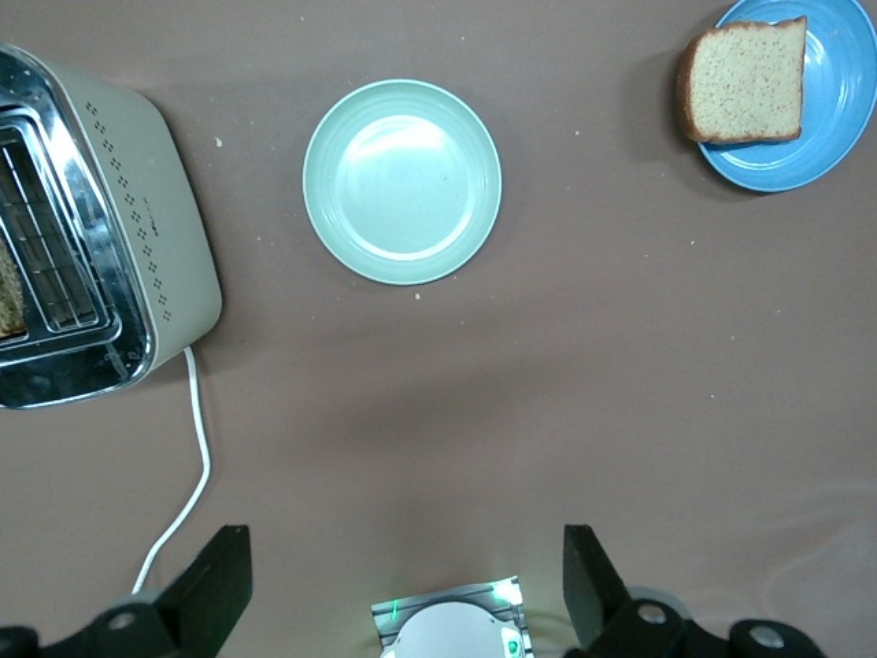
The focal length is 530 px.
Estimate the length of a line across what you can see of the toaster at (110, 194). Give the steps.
True span ~ 25.1 cm
Edges: (110, 84), (110, 391)
Span in the image = 391 - 84 = 307 px
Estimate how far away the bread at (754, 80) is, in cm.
54.7
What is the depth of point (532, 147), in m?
0.554
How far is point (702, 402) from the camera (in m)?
0.647
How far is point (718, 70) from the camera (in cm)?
50.5
